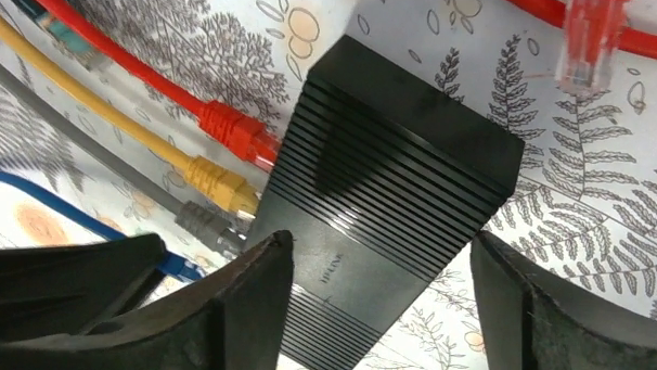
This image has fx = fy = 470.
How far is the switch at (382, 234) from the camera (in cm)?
15.3
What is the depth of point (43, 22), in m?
0.176
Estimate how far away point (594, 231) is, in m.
0.159
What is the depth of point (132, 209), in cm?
23.5
